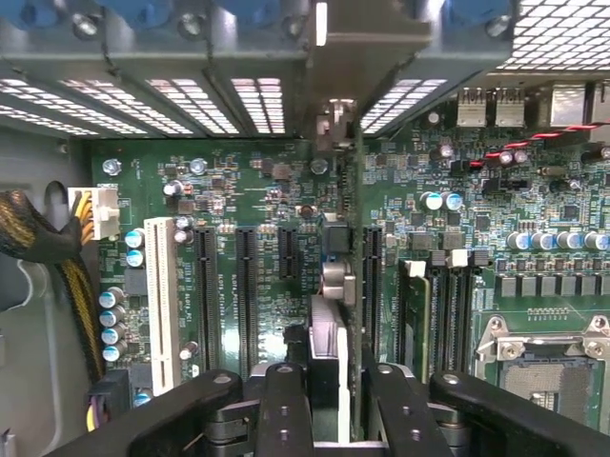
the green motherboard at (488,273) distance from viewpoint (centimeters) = 19.3
